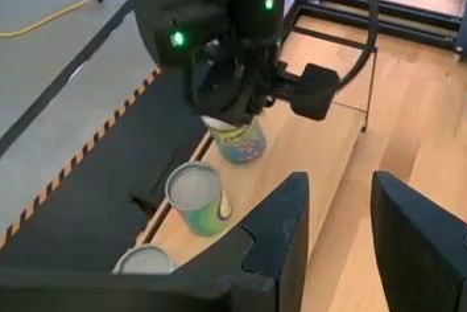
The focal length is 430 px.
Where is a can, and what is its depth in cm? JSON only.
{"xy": [195, 196], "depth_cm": 50.2}
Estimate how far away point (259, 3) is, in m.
0.364
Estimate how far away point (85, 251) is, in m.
1.455
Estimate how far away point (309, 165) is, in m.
0.606
